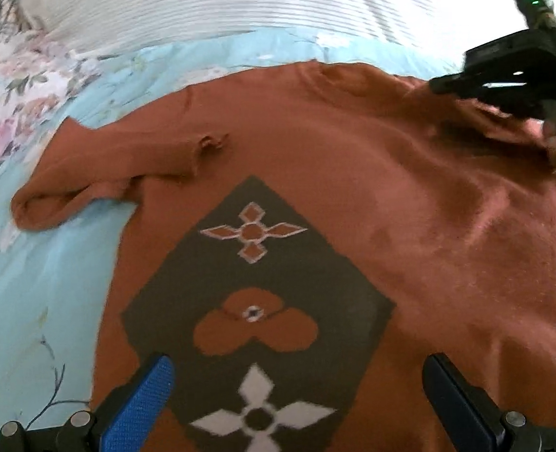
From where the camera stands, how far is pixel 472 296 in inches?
6.85

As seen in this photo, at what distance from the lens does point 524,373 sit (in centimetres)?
11.8

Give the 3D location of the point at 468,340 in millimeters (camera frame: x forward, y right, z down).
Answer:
(148, 117, 67)

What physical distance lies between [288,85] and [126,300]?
309 mm

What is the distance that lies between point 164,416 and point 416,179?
270mm

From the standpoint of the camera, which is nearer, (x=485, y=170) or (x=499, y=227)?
(x=499, y=227)

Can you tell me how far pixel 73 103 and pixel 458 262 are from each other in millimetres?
562

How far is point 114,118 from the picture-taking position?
343 millimetres

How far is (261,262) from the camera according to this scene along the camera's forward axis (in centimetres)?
19.6

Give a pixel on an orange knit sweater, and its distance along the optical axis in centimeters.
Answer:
(450, 233), 21.6 centimeters

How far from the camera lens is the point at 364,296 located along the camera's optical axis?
17.8cm

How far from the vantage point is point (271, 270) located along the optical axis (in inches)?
7.54

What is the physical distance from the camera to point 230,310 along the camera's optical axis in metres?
0.17

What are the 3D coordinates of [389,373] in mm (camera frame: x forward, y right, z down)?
(139, 60, 78)

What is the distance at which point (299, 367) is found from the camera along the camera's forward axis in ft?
0.47

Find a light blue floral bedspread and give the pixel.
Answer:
(22, 282)

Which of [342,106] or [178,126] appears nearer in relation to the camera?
[178,126]

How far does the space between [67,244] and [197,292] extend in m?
0.14

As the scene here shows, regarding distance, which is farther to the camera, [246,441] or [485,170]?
[485,170]
